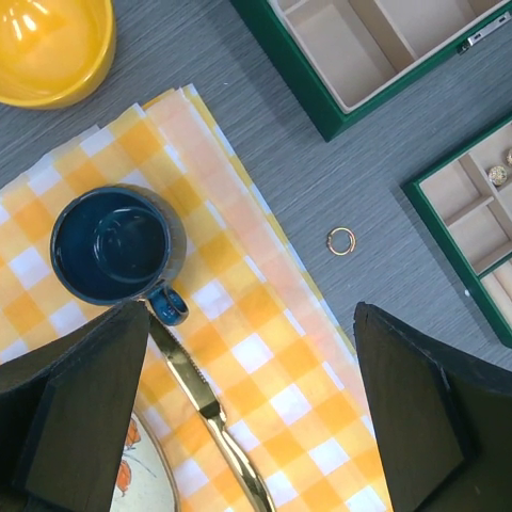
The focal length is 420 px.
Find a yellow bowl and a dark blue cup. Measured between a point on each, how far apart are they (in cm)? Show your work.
Yellow bowl: pixel (29, 53), depth ≈ 30.1 cm
Dark blue cup: pixel (120, 240), depth ≈ 32.2 cm
Offset across the image ≈ 14.8 cm
Depth offset = 32.2 - 30.1 = 2.1 cm
Total distance = √(offset across the image² + depth offset²) = √(14.8² + 2.1²) = 14.9 cm
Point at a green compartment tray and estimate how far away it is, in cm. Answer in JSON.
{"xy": [498, 232], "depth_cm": 32.7}
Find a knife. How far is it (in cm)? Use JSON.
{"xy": [180, 363], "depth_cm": 32.7}
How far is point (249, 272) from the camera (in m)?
0.32
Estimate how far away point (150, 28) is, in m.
0.32
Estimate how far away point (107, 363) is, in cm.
10.7
